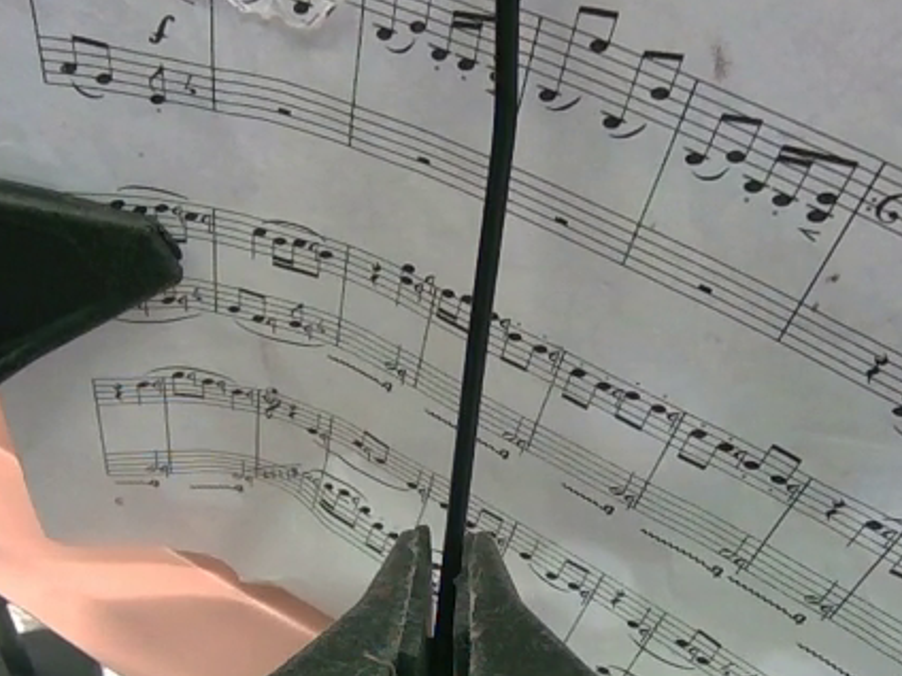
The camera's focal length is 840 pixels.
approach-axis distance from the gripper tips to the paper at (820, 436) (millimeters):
9
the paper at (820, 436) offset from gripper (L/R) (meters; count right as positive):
0.06
